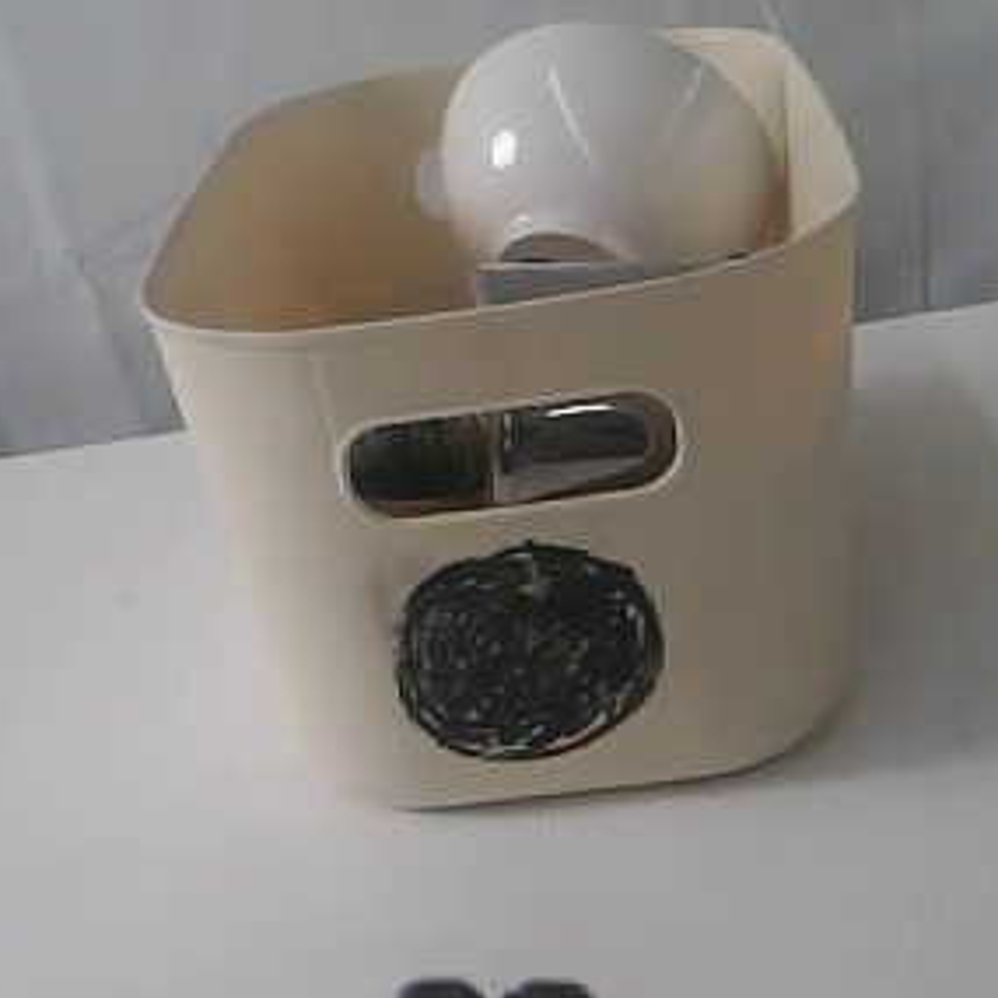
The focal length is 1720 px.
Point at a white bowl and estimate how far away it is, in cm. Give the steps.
Location: (597, 138)
Edge pixels: (442, 143), (768, 143)
Size in pixels = 768 - 442 = 326 px
Actual size ~ 10.2 cm
Depth = focal length * actual size / size in pixels = 1720 * 10.2 / 326 = 53.8 cm
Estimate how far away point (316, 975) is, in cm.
41.3
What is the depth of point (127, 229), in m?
0.760
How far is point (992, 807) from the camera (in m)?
0.426
